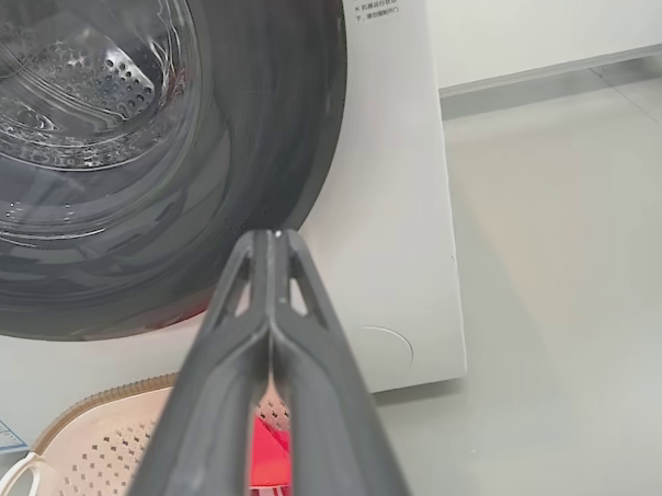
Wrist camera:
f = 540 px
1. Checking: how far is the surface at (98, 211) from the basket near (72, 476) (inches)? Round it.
10 inches
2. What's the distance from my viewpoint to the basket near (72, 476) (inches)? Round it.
20 inches
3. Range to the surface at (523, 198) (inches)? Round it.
34 inches
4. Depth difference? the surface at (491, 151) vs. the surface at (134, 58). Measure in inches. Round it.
24 inches
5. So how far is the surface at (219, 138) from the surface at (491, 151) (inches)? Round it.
28 inches
